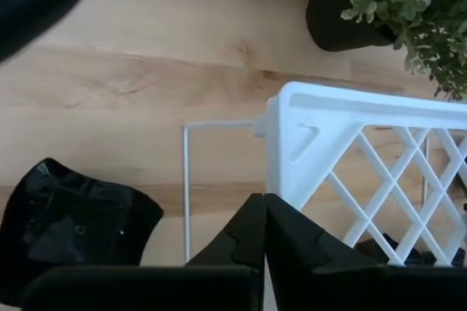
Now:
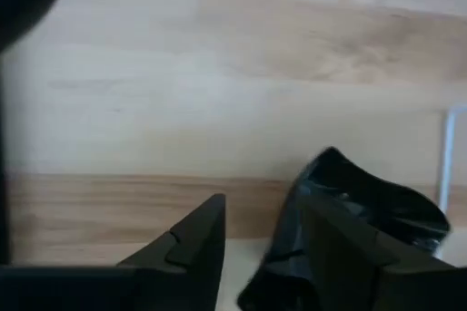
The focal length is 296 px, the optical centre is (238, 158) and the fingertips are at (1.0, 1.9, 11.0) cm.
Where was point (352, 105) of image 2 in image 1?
[100, 126]
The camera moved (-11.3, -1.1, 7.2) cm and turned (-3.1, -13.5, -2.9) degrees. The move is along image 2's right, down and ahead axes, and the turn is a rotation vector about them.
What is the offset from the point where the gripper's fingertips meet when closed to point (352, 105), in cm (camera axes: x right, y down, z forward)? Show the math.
Same point in image 1: (100, 126)
Lens distortion: small
Corrected for the turn = (100, 126) rotated by (3.1, 13.5, 2.9) degrees = (179, 108)
Parallax in x = 179 - 352 = -173 px
Pixels from centre = 179 - 238 = -59 px
Depth = (focal length · move right - pixels from centre · move ahead) / parallax = (296 · (-11.3) - (-59) · 7.2) / (-173) = (-3344.8 - (-424.8)) / (-173) = -2920 / (-173) = 16.9 cm
Right of the camera = (x - centre x) · depth / focal length = (352 - 238) · 16.9 / 296 = 6.5 cm
Down from the camera = (y - centre y) · depth / focal length = (105 - 158) · 16.9 / 296 = -3.0 cm
From the fingertips = (right, down, depth) - fingertips = (6.5, -3.0, 16.9) - (1.0, 1.9, 11.0) = (5.5, -4.9, 5.9) cm
Between the fingers? no
